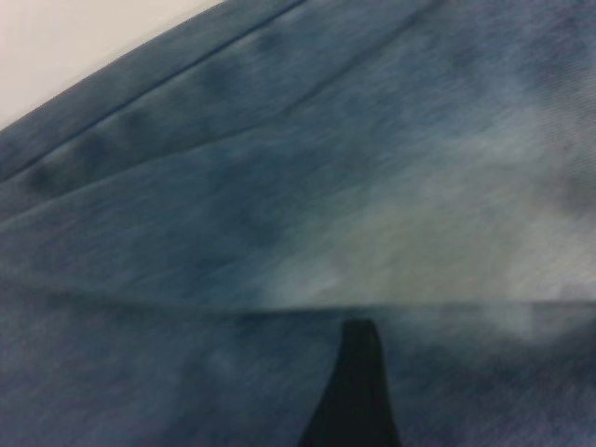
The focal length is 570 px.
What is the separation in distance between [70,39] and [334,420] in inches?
7.93

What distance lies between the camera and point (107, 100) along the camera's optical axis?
0.23 meters

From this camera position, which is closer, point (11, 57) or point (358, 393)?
point (358, 393)

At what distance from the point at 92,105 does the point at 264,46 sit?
7.2 cm

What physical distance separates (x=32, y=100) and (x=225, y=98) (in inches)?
2.96

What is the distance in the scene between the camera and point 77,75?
227 millimetres

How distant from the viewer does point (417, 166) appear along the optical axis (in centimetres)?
21.5

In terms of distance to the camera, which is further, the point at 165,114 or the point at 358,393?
the point at 165,114

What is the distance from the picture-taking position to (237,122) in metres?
0.23

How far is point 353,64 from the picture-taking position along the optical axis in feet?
0.75

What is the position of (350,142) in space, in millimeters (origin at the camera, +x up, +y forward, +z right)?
(34, 219, 18)

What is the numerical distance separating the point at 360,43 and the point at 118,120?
101mm

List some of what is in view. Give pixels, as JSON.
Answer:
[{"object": "pants", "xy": [279, 186]}]

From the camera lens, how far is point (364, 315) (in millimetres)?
202

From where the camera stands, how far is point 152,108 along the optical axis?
0.747 feet

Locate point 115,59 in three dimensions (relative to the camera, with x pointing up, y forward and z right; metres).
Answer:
(0.068, 0.228, -0.075)

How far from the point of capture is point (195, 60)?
230 millimetres
